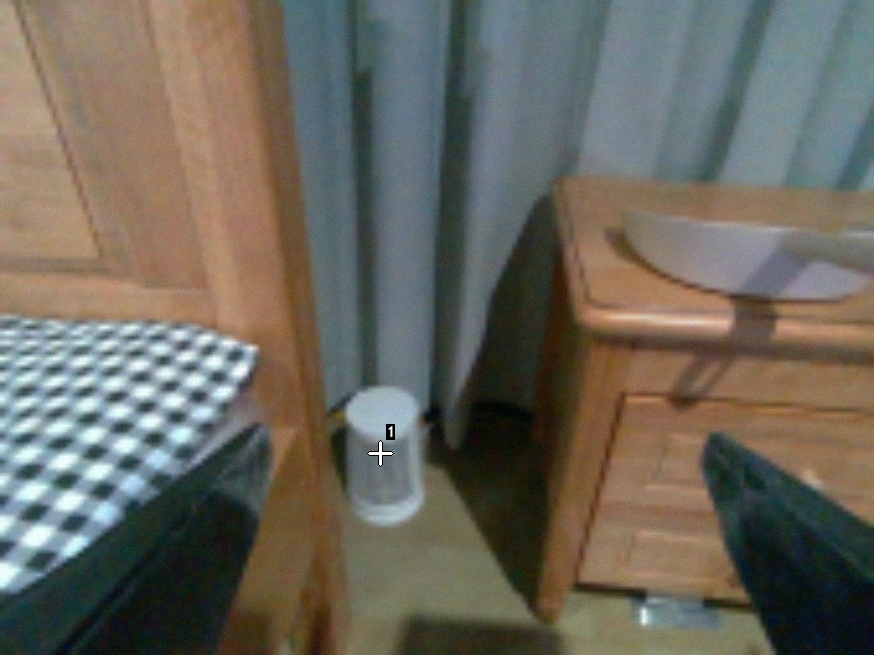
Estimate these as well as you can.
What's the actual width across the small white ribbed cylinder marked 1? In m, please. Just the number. 0.124
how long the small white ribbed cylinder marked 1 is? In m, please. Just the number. 0.227
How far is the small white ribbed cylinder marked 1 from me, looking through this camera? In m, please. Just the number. 0.819
